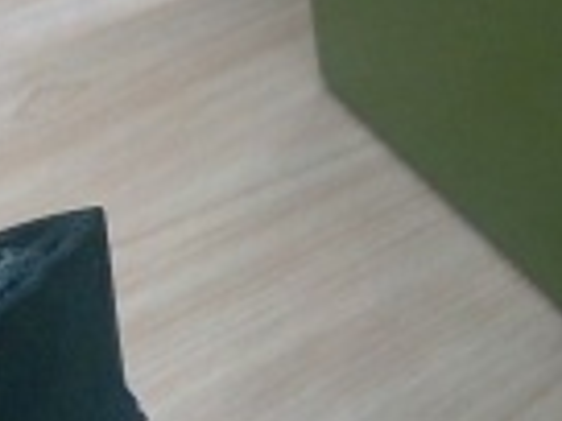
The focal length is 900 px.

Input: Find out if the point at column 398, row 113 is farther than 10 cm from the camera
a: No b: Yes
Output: b
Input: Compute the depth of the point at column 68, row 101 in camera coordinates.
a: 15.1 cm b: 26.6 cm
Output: b
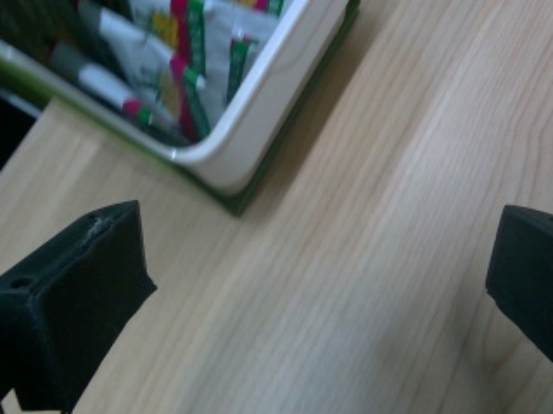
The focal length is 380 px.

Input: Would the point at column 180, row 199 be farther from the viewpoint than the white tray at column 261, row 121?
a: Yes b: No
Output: a
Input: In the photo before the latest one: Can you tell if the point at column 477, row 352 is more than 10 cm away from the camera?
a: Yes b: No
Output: a
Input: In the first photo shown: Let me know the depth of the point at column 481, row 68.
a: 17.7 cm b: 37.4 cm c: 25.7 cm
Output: a
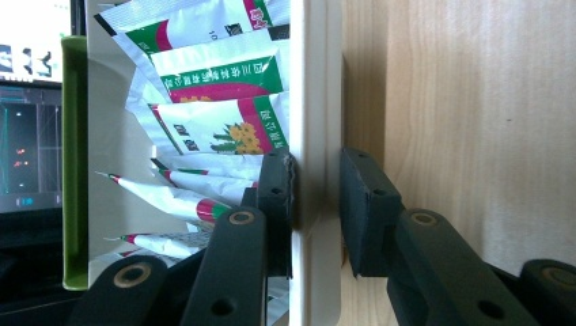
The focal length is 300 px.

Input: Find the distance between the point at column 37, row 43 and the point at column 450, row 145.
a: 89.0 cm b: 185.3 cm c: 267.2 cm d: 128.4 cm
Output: b
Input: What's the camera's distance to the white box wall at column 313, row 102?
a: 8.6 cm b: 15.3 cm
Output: a
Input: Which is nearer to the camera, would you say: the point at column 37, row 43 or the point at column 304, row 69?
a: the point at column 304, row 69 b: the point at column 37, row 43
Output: a
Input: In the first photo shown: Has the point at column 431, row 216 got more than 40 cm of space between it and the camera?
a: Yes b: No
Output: b
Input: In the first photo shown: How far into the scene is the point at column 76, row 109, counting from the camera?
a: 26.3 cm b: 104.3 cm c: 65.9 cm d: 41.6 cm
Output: a
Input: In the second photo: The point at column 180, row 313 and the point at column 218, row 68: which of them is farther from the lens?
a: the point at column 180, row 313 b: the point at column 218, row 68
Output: a
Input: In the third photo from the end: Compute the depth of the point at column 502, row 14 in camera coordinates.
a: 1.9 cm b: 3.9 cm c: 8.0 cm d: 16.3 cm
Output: d
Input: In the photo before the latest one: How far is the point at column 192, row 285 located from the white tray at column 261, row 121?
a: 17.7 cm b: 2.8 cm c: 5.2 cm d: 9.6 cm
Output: d
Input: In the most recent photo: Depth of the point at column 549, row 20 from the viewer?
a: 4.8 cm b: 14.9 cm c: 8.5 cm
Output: c
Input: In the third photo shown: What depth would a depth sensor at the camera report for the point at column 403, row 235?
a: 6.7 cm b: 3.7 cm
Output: a
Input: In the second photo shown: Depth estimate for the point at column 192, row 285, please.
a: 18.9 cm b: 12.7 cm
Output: a
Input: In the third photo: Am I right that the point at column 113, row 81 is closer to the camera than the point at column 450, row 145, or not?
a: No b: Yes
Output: a
